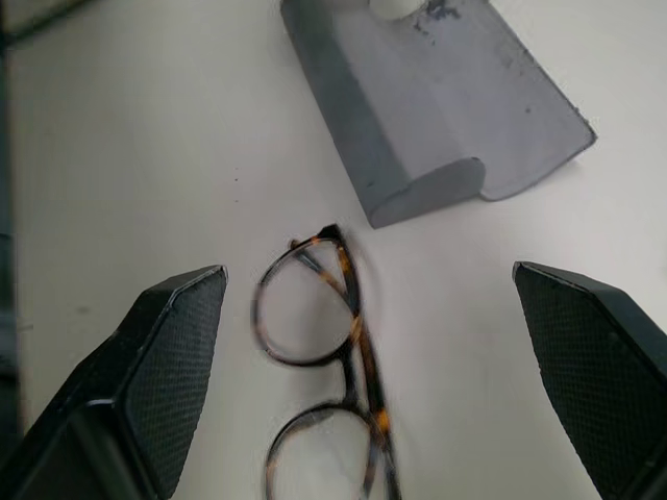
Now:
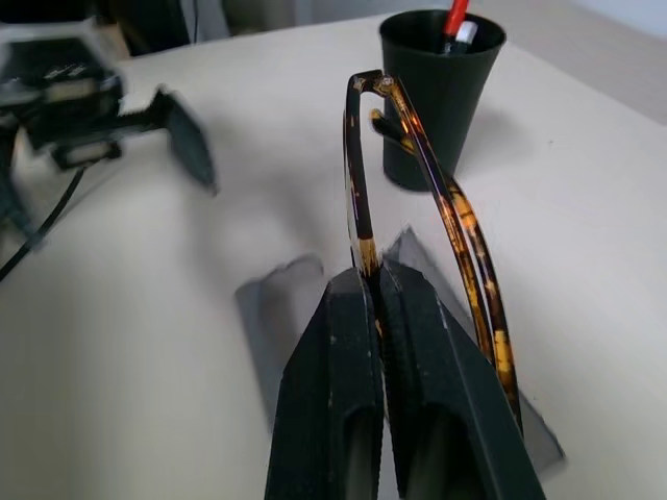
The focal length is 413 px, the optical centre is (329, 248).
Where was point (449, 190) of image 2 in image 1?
on the gripper
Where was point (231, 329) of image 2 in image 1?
[250, 42]
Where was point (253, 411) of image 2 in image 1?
[274, 107]
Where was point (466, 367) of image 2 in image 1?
on the gripper
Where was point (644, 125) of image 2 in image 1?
out of view
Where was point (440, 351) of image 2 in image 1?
on the gripper
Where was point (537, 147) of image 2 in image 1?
out of view
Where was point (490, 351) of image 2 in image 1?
on the gripper
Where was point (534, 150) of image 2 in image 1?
out of view
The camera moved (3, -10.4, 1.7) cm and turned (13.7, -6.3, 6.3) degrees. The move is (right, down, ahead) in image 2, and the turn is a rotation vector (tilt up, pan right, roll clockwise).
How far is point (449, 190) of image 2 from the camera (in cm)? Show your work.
In image 1: it moves with the camera, so can't triangulate
Depth ≈ 10.0 cm
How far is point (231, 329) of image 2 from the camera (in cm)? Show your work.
In image 1: (250, 42)
Lens distortion: small
With the camera's turn undone = (250, 42) rotated by (-13.7, 6.3, -6.3) degrees = (286, 163)
Disparity in y = 163 - 329 = -166 px
Pixels from centre = 163 - 248 = -85 px
Depth = (focal length × move down - pixels from centre × move ahead) / disparity = (413 × (-10.4) - (-85) × 1.7) / (-166) = (-4295.2 - (-144.5)) / (-166) = -4150.7 / (-166) = 25.0 cm
